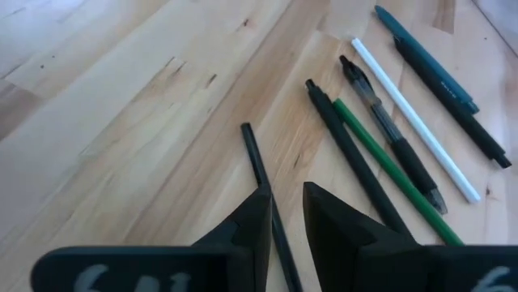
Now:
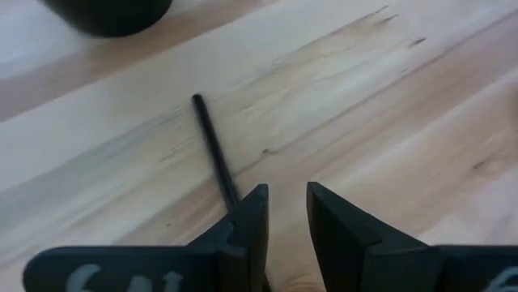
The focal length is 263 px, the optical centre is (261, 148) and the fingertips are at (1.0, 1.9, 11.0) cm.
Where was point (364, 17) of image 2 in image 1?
[156, 75]
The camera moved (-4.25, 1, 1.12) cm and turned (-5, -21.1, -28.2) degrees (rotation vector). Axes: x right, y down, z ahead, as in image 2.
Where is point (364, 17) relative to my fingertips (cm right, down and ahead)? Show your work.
Same point in image 1: (156, 75)
Lens distortion: small
With the camera's turn undone = (156, 75) rotated by (5, 21.1, 28.2) degrees = (303, 37)
Disparity in x = 303 - 364 = -61 px
Pixels from centre = 303 - 261 = 42 px
Depth = (focal length * move right - pixels from centre * move ahead) / disparity = (263 * (-4.25) - 42 * 1.12) / (-61) = (-1117.75 - 47.04) / (-61) = -1164.79 / (-61) = 19.1 cm
Right of the camera ~ 7.6 cm
Down from the camera ~ -9.6 cm
Offset = (right, down, depth) - fingertips = (7.6, -9.6, 19.1) - (1.0, 1.9, 11.0) = (6.6, -11.5, 8.1) cm
Would the fingertips close on that exact spot? no
